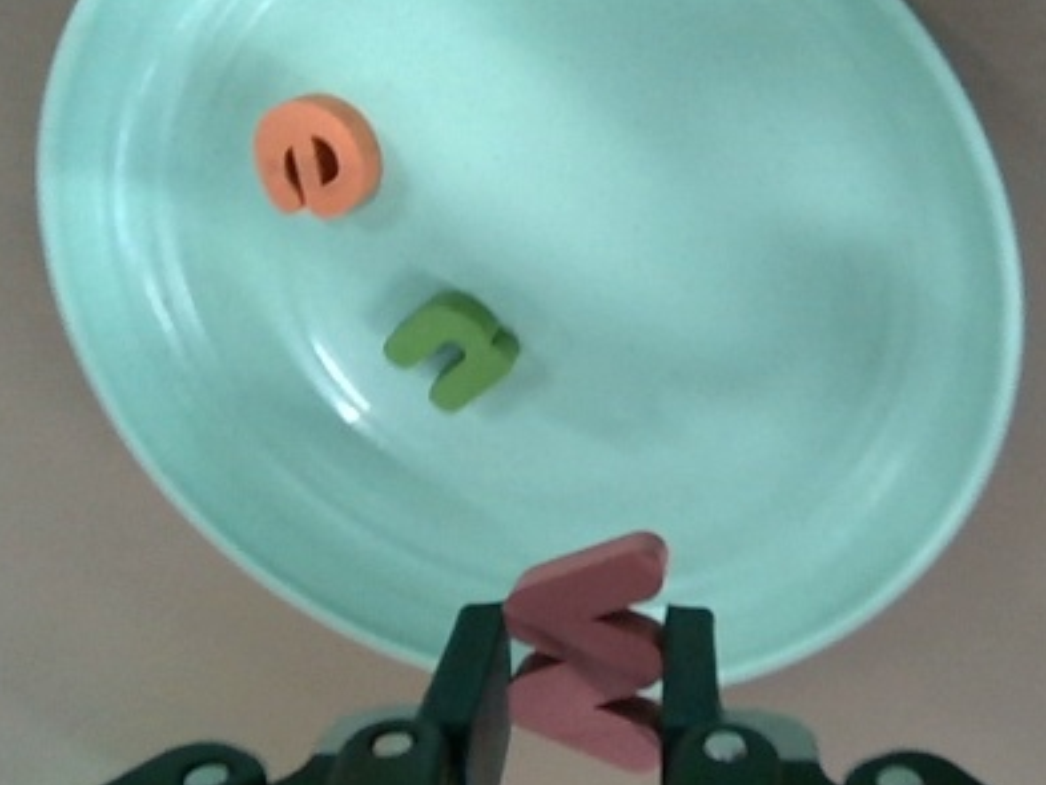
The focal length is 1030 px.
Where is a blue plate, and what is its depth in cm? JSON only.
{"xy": [672, 129], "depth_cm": 20.5}
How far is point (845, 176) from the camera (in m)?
0.202
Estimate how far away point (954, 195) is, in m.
0.187
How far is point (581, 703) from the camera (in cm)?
15.2
